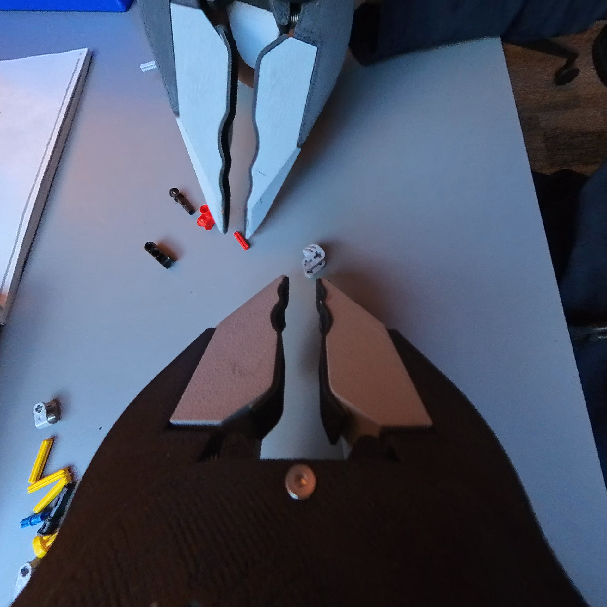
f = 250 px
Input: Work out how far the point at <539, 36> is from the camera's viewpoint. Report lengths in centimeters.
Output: ~20.2 cm
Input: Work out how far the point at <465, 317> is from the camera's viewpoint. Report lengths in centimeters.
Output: ~14.9 cm
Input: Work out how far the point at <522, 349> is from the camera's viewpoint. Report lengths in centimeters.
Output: ~14.1 cm
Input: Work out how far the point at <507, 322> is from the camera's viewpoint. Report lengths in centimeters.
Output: ~14.6 cm
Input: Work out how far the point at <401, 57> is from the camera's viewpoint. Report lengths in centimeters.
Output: ~20.5 cm
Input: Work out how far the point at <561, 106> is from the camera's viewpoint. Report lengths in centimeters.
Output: ~95.3 cm
